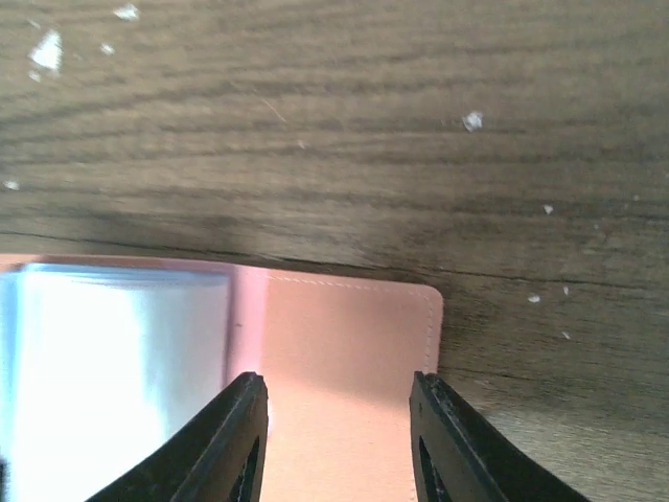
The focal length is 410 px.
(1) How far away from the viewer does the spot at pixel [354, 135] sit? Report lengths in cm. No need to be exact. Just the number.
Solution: 14
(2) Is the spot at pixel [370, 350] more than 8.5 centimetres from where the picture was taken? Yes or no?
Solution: yes
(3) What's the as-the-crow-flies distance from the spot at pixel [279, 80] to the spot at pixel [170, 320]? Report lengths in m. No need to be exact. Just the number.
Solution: 0.09
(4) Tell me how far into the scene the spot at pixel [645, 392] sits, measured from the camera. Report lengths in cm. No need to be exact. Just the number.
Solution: 12
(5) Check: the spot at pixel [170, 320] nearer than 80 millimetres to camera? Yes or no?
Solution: no
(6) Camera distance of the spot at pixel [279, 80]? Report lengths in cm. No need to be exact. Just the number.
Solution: 14
